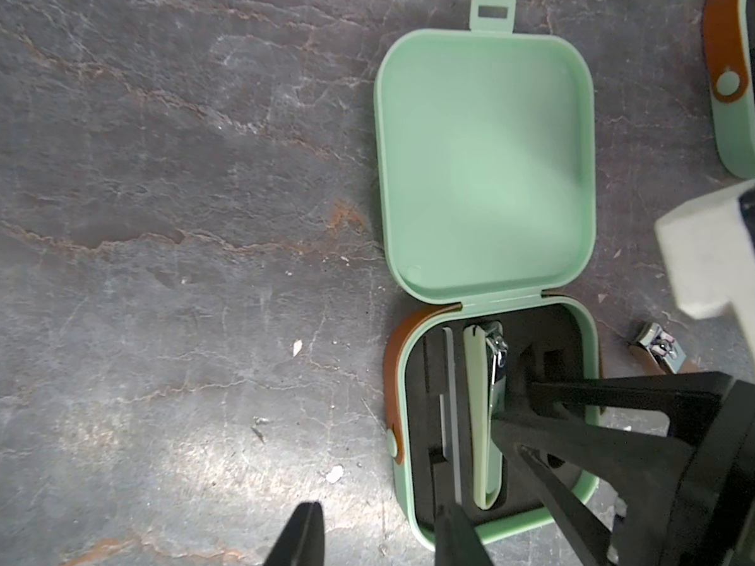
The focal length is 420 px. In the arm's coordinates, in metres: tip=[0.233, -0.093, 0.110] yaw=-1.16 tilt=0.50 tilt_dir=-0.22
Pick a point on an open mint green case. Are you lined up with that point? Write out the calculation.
Open mint green case: at (492, 525)
Spot straight below the gripper: (307, 393)
Offset right in the picture ≈ 0.088 m
Offset up in the picture ≈ -0.068 m
Picture right, in the arm's axes = (cos(yaw), sin(yaw)) = (cos(-1.16), sin(-1.16)) = (0.399, -0.917)
Picture up, in the arm's axes = (-sin(yaw), cos(yaw)) = (0.917, 0.399)
Move = offset right * picture right + offset up * picture up = 0.088 * (0.399, -0.917) + (-0.068) * (0.917, 0.399) = (-0.027, -0.108) m
New position = tip + move = (0.233, -0.093) + (-0.027, -0.108) = (0.206, -0.201) m
Length of the move = sqrt((-0.027)^2 + (-0.108)^2) = 0.111 m
Lined up (within 0.02 m)? 0.111 >= 0.02, so no
